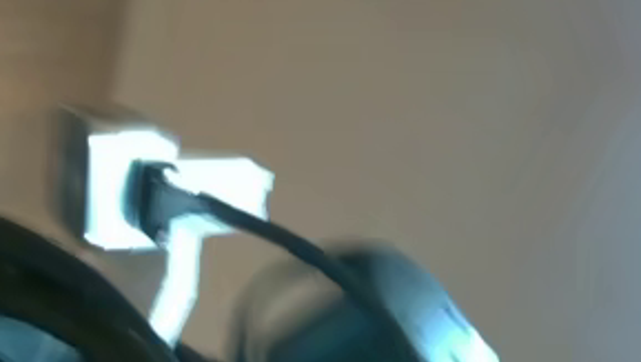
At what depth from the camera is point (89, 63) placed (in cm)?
77.4

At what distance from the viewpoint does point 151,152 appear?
20.7cm

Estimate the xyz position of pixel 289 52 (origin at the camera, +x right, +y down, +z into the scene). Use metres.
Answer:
(-0.041, -0.156, 0.885)

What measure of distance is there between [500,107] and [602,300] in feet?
0.90

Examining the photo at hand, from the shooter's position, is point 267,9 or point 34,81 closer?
point 34,81

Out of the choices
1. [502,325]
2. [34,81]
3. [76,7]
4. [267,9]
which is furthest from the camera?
[502,325]

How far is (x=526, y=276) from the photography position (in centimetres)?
93.9

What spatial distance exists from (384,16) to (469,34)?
101 millimetres

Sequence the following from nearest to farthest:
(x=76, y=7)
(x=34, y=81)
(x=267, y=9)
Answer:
(x=34, y=81)
(x=76, y=7)
(x=267, y=9)

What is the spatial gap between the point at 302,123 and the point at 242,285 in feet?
0.72

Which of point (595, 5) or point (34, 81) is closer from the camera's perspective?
point (34, 81)

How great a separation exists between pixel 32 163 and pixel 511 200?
0.57 m

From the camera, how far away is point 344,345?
232 mm

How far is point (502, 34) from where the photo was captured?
0.89 meters

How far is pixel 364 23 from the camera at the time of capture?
0.88 m

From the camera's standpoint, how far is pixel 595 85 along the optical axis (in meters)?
0.91

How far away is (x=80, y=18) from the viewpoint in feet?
2.34

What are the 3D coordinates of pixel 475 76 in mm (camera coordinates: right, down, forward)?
(181, -124, 899)

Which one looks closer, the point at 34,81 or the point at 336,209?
the point at 34,81

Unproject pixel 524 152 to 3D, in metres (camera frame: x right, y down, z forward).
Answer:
(0.242, -0.034, 0.916)

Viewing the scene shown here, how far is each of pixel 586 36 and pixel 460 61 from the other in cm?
14.6

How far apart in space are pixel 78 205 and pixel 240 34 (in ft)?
2.29

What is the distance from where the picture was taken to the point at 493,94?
2.964 ft
